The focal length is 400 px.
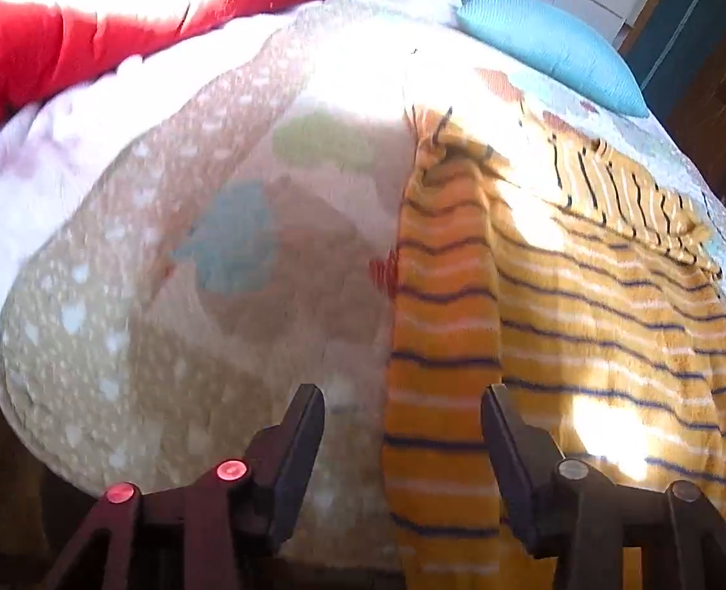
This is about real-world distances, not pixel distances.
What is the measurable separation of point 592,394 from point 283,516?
0.696ft

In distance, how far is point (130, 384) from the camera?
6.76 inches

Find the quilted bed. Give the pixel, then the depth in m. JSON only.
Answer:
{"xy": [163, 348], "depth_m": 0.176}

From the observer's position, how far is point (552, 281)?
26.1 centimetres

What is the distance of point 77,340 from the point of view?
0.557ft

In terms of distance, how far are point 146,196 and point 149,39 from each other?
25.8 cm

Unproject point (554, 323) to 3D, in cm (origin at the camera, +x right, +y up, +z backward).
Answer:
(12.5, -1.9, -23.8)

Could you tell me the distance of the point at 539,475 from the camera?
0.067 metres

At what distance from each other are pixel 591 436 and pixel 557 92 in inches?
23.52

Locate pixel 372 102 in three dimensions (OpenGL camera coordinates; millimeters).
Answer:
(7, 197, -371)

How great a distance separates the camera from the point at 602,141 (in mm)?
436

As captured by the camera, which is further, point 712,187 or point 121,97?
point 712,187

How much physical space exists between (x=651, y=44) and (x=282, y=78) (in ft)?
10.956

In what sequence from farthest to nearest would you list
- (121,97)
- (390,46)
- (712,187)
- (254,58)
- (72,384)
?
1. (712,187)
2. (390,46)
3. (254,58)
4. (121,97)
5. (72,384)

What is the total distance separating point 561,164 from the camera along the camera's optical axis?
35.5cm

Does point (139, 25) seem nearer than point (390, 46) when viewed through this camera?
Yes

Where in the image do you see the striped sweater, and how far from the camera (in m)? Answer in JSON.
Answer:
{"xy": [587, 322], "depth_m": 0.242}

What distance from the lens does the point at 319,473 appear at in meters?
0.176

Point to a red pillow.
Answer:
(86,1)

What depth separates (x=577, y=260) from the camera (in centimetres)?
28.1
